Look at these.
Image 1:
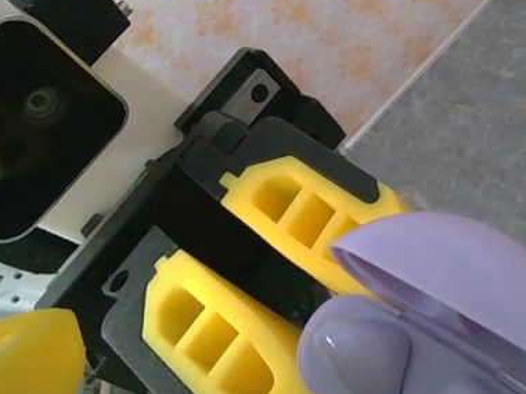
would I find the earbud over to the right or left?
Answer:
right
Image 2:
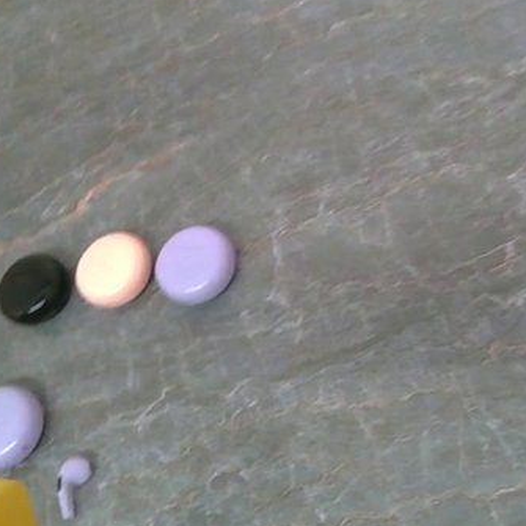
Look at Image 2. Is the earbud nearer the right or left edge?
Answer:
left
